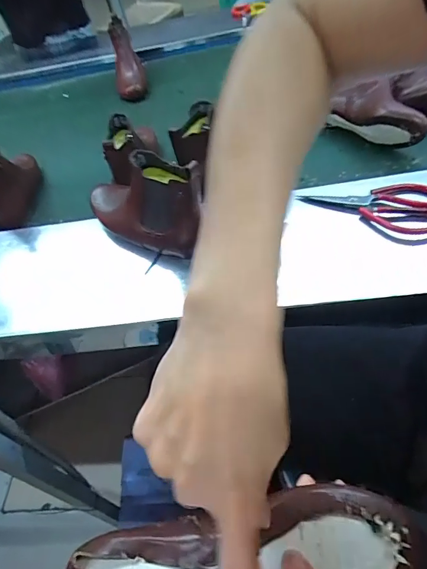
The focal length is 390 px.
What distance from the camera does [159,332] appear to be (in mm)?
539

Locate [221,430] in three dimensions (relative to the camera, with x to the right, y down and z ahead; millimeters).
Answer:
(4, 66, 178)

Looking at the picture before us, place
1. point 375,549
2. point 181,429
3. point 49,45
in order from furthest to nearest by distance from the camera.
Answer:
point 49,45 > point 375,549 > point 181,429

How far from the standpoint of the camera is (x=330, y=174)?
698 millimetres

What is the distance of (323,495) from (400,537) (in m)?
0.049

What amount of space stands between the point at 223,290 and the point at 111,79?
1174 millimetres

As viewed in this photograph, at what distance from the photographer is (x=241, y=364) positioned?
0.602ft

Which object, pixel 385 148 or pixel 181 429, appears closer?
pixel 181 429

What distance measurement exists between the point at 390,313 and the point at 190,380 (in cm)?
37.6

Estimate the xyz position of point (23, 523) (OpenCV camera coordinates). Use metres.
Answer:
(-0.555, 0.699, 1.146)

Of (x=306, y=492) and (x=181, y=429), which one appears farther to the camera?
(x=306, y=492)

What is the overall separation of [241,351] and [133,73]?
103.4cm

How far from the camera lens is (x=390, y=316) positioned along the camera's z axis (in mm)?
486

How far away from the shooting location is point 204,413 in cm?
18.0

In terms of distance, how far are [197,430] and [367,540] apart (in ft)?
0.520

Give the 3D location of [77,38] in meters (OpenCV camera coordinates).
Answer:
(-0.459, -0.832, 1.328)

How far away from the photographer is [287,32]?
23.8 centimetres

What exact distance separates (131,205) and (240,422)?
42.8 cm

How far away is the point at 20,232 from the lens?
70.2 cm

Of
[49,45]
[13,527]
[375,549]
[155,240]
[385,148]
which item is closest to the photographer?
[375,549]

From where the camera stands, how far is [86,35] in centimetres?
137.2

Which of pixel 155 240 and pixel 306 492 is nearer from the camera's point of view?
pixel 306 492

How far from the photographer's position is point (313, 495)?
26.8 centimetres
